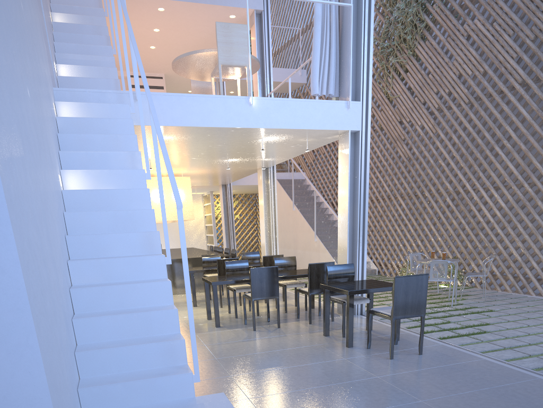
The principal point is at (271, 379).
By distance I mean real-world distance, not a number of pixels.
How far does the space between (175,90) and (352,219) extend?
485 cm

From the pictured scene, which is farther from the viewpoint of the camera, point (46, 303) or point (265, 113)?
point (265, 113)

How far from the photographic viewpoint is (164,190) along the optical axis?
4443 millimetres

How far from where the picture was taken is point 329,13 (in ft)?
8.85

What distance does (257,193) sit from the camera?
8.19m

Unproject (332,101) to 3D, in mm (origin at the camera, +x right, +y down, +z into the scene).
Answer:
(384, -1757, 2756)

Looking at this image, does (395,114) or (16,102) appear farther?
(395,114)

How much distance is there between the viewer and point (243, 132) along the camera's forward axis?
2772 millimetres

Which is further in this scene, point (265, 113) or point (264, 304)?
point (264, 304)

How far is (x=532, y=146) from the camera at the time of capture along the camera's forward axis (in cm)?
362

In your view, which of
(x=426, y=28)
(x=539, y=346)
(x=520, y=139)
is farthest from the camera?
(x=426, y=28)

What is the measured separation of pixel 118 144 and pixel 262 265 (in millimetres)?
1964

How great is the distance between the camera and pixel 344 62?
2.78 metres

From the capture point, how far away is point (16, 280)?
0.86m

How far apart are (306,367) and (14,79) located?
1506 millimetres

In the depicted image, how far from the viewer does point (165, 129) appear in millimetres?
2586

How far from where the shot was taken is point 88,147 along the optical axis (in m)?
2.13

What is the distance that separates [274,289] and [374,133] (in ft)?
11.4

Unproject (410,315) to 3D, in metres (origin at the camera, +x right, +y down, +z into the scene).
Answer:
(0.69, -0.32, 2.17)

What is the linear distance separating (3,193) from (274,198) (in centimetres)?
420

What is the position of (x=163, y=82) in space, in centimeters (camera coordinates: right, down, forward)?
(-140, -386, 567)

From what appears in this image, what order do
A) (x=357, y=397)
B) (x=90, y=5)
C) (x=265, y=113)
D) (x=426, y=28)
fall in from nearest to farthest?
(x=357, y=397), (x=265, y=113), (x=90, y=5), (x=426, y=28)

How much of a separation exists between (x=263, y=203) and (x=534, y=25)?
261 centimetres
